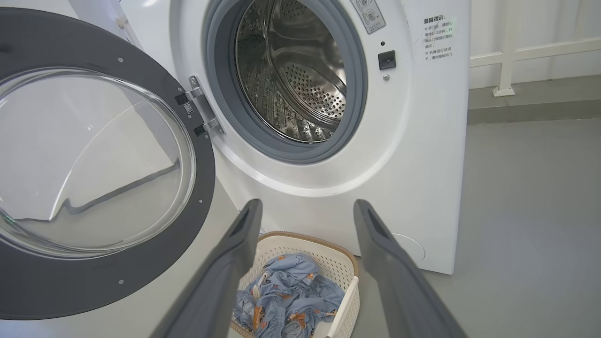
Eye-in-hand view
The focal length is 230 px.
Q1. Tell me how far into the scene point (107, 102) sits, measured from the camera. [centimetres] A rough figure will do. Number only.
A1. 39

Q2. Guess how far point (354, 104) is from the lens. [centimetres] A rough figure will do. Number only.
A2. 36

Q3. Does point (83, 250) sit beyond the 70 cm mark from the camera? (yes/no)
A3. No.

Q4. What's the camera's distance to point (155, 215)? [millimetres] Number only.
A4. 468

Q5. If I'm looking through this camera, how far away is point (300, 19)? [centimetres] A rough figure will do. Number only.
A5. 60

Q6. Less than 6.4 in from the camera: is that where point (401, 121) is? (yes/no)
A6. No.

